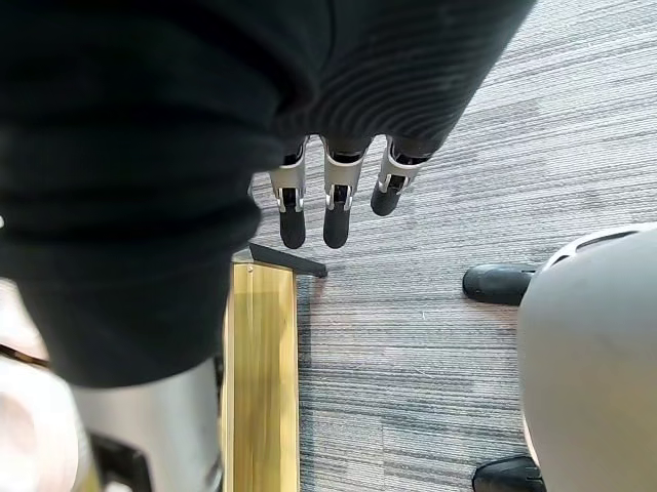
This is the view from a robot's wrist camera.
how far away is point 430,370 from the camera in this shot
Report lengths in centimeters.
54.1 cm
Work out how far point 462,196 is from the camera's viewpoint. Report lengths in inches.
21.6 in
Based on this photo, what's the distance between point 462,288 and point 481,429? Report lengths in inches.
9.0 in
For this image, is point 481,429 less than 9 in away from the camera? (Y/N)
N
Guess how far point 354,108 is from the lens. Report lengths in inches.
2.6 in
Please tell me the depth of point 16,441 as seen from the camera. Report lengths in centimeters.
21.2 cm
